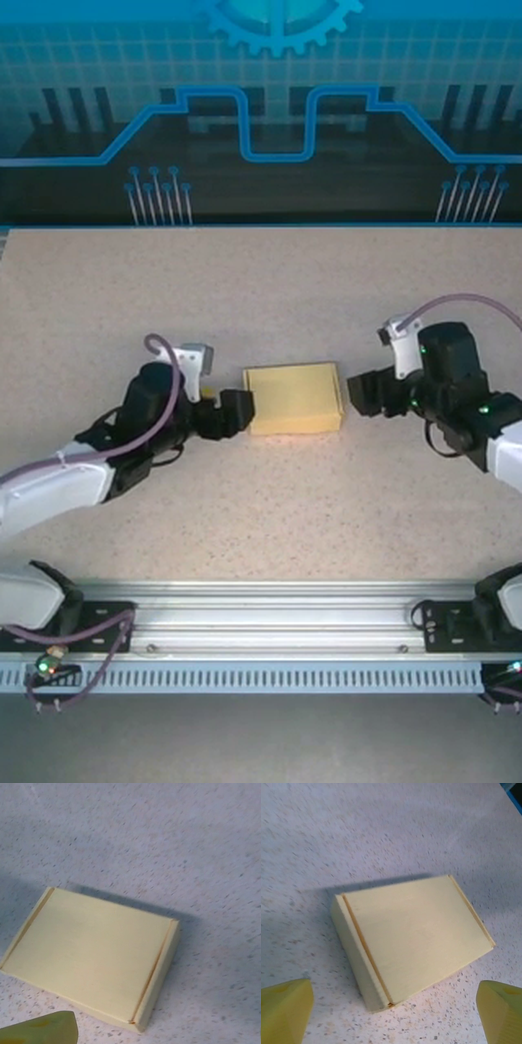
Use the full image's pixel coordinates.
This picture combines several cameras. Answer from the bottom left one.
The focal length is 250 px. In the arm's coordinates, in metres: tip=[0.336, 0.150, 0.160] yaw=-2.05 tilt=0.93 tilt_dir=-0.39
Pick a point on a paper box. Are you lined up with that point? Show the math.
Paper box: at (89, 954)
Going straight down, the gripper lands at: (187, 1041)
Offset right in the picture ≈ -0.085 m
Offset up in the picture ≈ 0.073 m
Picture right, in the arm's axes = (cos(yaw), sin(yaw)) = (cos(-2.05), sin(-2.05)) = (-0.461, -0.887)
Picture up, in the arm's axes = (-sin(yaw), cos(yaw)) = (0.887, -0.461)
Move = offset right × picture right + offset up × picture up = -0.085 × (-0.461, -0.887) + 0.073 × (0.887, -0.461) = (0.104, 0.042) m
Target = tip + move = (0.336, 0.150) + (0.104, 0.042) = (0.440, 0.192) m
Distance to move = √(0.104² + 0.042²) = 0.112 m
Lined up (within 0.02 m)? 0.112 ≥ 0.02, so no
